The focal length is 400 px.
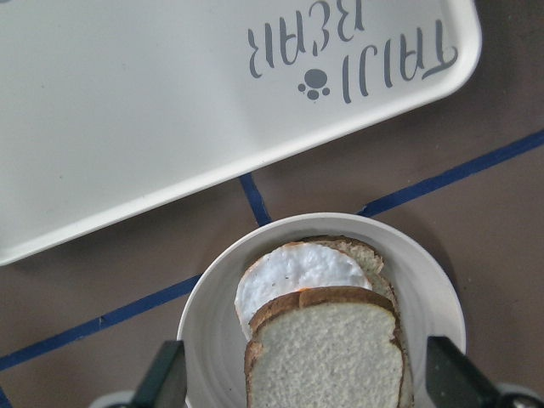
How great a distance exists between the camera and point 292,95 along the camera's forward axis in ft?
0.866

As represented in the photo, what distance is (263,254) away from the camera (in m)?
0.267

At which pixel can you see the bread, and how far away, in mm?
[327, 353], 247 mm

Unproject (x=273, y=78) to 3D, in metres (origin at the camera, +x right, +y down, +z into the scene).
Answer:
(0.000, -0.083, 0.262)

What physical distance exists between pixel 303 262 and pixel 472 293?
0.136m

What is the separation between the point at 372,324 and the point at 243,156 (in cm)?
13.5

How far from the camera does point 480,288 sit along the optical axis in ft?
0.961

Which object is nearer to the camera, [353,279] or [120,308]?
[353,279]

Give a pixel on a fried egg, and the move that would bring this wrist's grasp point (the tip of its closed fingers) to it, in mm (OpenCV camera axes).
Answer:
(288, 272), offset (-2, -13, 99)

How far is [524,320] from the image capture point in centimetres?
29.8

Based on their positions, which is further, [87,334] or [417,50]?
[87,334]

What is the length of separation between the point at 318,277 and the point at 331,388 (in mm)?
73

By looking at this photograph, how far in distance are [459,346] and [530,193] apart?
120mm

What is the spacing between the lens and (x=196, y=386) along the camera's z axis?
0.277 meters

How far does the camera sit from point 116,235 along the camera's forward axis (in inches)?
10.95

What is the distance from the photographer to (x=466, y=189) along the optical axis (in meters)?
0.279

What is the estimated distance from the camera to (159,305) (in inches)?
11.34

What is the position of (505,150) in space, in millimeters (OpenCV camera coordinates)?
(161, -38, 275)

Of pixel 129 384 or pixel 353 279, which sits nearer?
pixel 353 279
